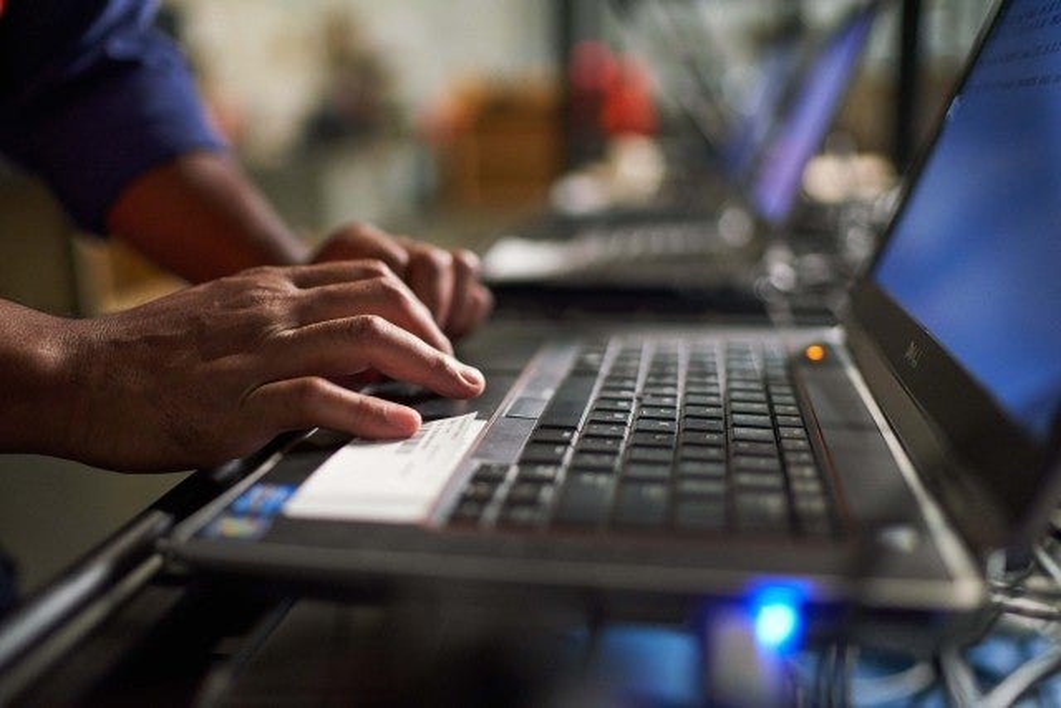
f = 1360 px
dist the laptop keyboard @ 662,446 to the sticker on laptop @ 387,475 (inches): 3.6
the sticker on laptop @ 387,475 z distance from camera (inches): 17.0
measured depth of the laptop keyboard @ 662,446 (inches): 17.9
